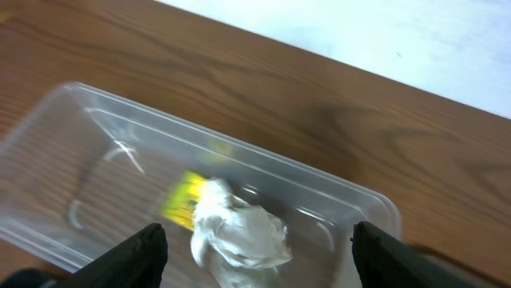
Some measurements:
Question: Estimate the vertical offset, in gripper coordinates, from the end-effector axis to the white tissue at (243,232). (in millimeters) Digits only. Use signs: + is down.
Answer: 108

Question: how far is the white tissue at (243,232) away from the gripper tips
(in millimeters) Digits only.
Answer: 155

